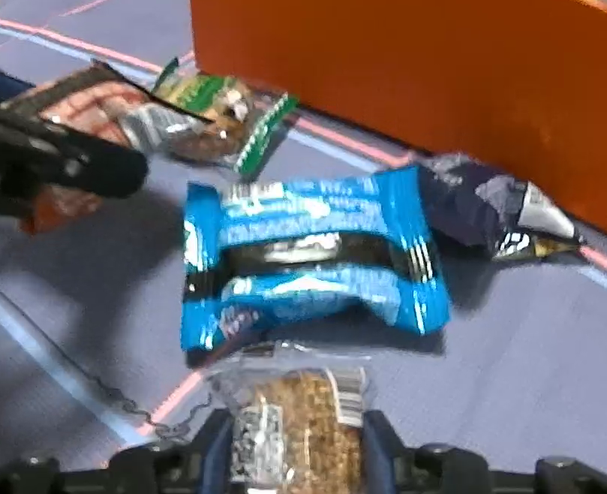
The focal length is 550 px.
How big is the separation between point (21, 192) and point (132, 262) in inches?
3.79

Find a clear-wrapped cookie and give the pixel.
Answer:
(300,449)

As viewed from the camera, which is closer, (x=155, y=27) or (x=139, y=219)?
(x=139, y=219)

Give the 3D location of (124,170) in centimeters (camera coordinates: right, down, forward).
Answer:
(-5.5, -2.4, 16.7)

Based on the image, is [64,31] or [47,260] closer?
[47,260]

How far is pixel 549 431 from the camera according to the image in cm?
17.7

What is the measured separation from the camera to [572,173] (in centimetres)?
23.0

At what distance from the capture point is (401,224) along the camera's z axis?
204mm

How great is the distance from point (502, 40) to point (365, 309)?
0.124 metres

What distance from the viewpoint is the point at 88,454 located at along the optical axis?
6.64 inches

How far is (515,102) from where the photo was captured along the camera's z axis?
0.225m

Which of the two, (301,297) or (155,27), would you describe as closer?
(301,297)

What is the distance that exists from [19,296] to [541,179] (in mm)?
236

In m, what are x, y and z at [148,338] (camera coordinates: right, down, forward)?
(-0.058, 0.034, 0.201)

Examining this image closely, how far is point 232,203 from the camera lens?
0.690 ft

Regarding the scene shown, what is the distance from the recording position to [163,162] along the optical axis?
0.269 metres

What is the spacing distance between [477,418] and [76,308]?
157 millimetres

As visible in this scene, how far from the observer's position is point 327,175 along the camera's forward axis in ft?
0.865
